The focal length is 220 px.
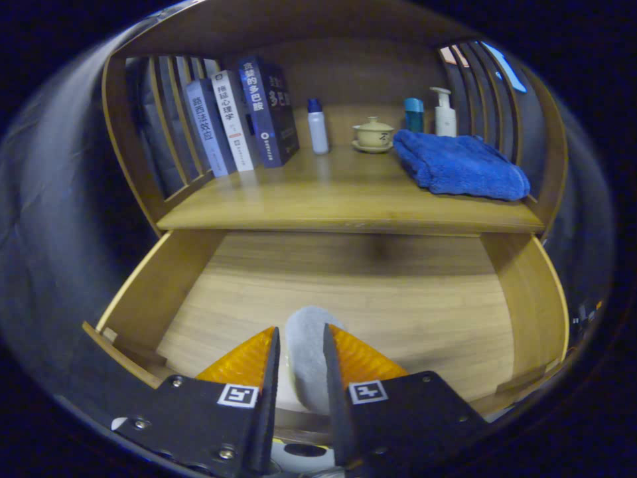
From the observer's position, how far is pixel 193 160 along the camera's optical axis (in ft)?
1.073

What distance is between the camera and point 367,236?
1.260 ft

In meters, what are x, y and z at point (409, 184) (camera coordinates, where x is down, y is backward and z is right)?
(-0.085, -0.269, 0.124)

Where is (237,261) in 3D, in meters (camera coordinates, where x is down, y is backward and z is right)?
(0.045, -0.356, -0.139)

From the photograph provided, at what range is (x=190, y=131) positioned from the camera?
0.962ft

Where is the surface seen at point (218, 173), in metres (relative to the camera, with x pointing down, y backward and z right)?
(-0.151, -0.380, -0.194)

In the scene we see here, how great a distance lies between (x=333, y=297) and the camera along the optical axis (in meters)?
0.284

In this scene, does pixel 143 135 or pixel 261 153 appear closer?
pixel 261 153

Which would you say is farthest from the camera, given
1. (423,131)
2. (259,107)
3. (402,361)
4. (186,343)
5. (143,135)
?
(143,135)

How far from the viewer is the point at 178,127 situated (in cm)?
26.8

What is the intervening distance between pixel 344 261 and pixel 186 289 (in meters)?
0.262

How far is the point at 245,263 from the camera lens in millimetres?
350

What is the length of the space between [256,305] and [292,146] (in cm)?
37.1

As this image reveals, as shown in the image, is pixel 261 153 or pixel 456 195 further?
pixel 261 153

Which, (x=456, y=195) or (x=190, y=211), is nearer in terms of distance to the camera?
(x=456, y=195)

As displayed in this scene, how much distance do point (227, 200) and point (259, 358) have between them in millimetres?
251

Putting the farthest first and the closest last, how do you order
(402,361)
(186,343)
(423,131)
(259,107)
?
1. (423,131)
2. (259,107)
3. (186,343)
4. (402,361)

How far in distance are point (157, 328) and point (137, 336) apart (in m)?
0.042

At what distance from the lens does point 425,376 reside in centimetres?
6.5

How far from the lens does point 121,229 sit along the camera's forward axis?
45.4cm

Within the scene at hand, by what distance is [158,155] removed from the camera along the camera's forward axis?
515 millimetres

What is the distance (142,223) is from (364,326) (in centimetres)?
71.7

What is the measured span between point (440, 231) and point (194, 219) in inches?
11.44
